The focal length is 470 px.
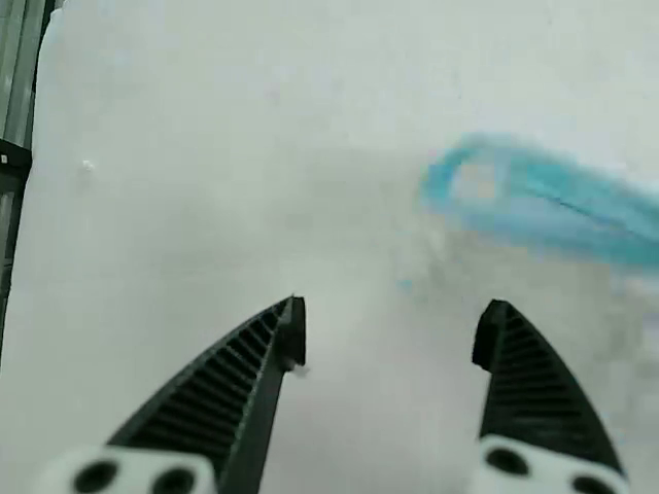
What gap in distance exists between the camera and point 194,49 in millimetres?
392

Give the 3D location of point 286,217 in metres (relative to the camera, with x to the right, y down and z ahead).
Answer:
(-0.024, -0.017, 0.352)

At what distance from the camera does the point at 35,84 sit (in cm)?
43.6

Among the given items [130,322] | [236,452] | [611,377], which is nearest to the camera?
[236,452]

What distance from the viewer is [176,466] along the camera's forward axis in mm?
73

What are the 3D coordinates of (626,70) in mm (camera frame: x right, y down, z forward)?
(200, -111, 304)

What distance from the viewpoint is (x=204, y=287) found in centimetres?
36.2

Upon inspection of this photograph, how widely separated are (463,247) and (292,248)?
0.121 meters

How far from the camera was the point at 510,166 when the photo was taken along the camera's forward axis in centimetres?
31.5

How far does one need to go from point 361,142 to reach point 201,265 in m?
0.155

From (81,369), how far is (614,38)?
1.509 ft

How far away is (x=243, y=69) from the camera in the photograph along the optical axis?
14.87 inches

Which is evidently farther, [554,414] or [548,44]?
[548,44]

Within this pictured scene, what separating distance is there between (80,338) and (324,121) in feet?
0.864

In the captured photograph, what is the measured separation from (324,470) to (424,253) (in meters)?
0.163

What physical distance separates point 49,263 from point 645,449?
1.487ft

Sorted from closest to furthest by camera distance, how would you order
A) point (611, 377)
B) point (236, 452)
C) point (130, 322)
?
point (236, 452)
point (611, 377)
point (130, 322)

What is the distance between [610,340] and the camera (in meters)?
0.286

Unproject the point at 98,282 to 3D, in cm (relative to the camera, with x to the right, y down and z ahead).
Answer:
(-18.1, 3.4, 38.7)

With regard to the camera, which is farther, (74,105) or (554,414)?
(74,105)

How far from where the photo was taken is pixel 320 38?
36.4 cm

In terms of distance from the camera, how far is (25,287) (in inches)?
16.00
